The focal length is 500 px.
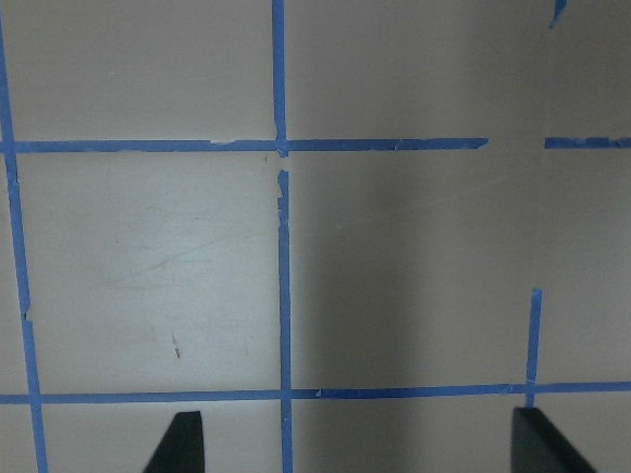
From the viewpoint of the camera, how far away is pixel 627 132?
0.454 metres

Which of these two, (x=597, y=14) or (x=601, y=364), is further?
(x=601, y=364)

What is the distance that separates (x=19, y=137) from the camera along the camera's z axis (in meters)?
0.440

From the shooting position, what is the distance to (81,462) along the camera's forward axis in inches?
19.52

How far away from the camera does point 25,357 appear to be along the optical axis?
475 millimetres

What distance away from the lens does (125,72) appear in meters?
0.433

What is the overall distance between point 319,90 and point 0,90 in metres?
0.274

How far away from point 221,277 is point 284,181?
0.107 metres

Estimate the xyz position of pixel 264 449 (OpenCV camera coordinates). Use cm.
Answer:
(-5.0, 21.2, 49.9)

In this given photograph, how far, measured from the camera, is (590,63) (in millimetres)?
443

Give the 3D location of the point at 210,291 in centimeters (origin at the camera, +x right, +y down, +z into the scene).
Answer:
(-9.8, 5.2, 47.0)

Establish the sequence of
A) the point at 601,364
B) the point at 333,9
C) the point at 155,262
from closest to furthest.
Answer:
the point at 333,9 < the point at 155,262 < the point at 601,364

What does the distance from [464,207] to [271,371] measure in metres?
0.239

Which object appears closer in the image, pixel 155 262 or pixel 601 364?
pixel 155 262

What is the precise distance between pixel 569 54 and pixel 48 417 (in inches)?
23.10

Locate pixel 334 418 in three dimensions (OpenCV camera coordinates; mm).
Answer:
(19, 179, 495)

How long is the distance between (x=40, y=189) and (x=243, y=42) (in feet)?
0.725

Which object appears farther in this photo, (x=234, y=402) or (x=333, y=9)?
(x=234, y=402)

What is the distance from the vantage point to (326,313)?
477 millimetres

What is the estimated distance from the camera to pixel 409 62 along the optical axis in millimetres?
439

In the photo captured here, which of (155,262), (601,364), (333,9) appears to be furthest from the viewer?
(601,364)

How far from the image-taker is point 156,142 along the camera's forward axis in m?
0.444

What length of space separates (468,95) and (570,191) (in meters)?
0.131
